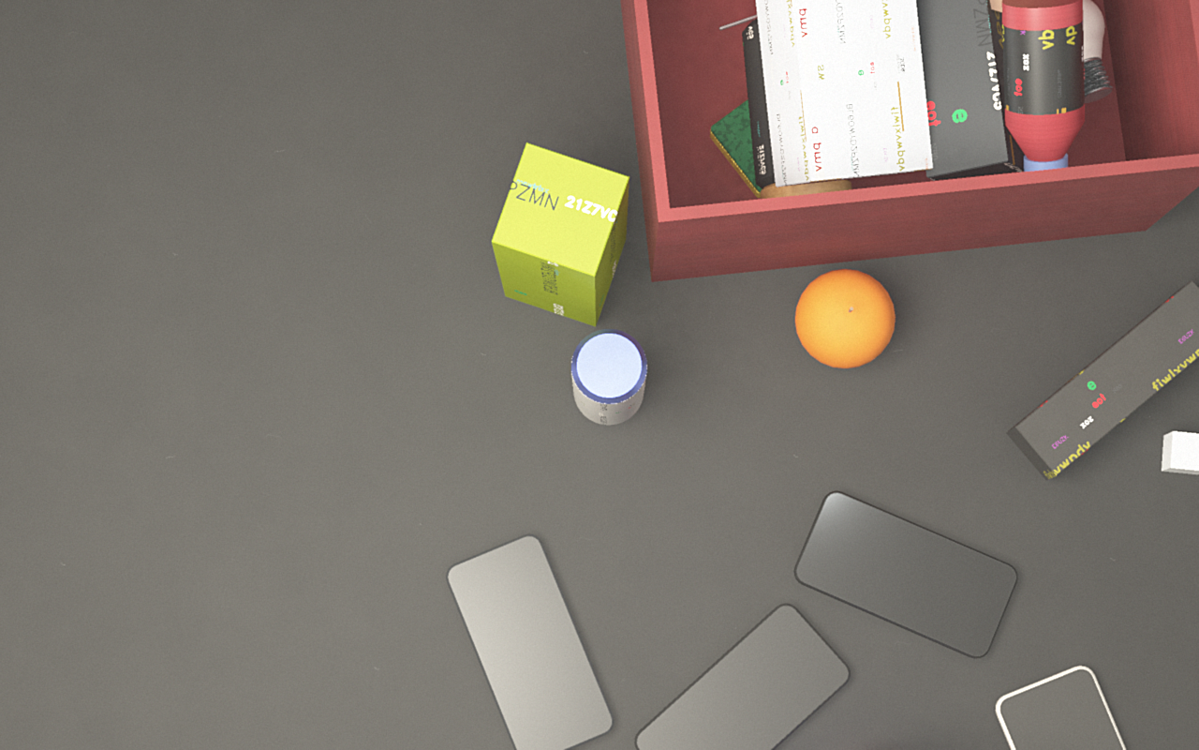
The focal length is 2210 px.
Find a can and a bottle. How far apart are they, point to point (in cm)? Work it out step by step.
Can: pixel (609, 376), depth ≈ 153.6 cm
Bottle: pixel (1043, 78), depth ≈ 148.9 cm
Offset in the image plane ≈ 35.5 cm
Depth offset = 153.6 − 148.9 = 4.7 cm
Distance = √(offset in the image plane² + depth offset²) = √(35.5² + 4.7²) = 35.8 cm
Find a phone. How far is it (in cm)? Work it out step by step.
Pixel: (529, 647)
Edges: (482, 669), (577, 629)
Apparent span = √((577 − 482)² + (669 − 629)²) = 103 px
Real span ≈ 7.6 cm
Depth = focal length × real span ÷ apparent span = 2210 × 7.6 ÷ 103 = 163.1 cm
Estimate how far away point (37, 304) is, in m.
1.680
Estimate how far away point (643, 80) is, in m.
1.477
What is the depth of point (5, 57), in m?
1.707
